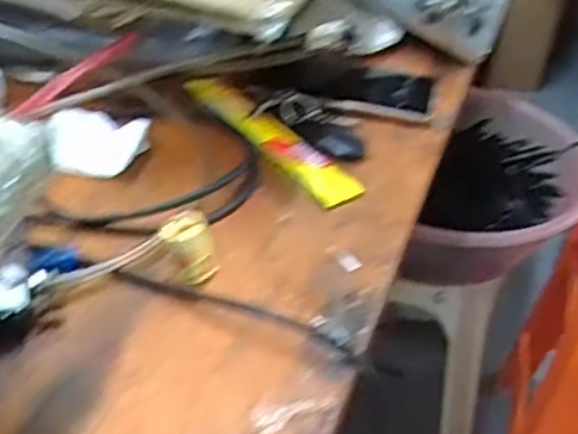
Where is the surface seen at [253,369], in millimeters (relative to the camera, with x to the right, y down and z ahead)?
(-20, 85, 413)

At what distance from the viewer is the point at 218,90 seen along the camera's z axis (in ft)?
2.120

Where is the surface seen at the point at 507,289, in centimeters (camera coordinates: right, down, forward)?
(43.7, 14.5, 149.9)

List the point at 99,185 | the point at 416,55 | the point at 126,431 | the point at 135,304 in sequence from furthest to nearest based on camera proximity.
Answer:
the point at 416,55, the point at 99,185, the point at 135,304, the point at 126,431

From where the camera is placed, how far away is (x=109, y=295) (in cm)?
45.1

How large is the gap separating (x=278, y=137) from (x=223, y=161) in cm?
5.4

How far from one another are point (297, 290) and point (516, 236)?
41.5 cm

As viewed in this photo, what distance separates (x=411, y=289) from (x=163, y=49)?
1.548 feet

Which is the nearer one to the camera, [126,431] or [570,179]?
[126,431]

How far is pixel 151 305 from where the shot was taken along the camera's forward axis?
44.5 cm

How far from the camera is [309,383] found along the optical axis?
1.337 ft

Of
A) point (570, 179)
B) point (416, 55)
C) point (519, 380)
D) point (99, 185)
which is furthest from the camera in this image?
point (519, 380)

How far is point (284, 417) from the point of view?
0.389 metres

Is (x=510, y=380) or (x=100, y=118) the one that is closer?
(x=100, y=118)

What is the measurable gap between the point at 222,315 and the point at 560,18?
1936mm

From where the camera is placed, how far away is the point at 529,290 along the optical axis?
146.0 centimetres

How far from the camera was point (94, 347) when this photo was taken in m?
0.417

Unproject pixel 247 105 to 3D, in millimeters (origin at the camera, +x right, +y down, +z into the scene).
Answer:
(-35, -93, 619)

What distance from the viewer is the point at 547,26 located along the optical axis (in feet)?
6.805

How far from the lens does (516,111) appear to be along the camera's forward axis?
1.069m

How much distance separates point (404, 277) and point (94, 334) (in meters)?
0.568

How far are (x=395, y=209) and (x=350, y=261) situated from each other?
0.067 m

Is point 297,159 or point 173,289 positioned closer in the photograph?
point 173,289
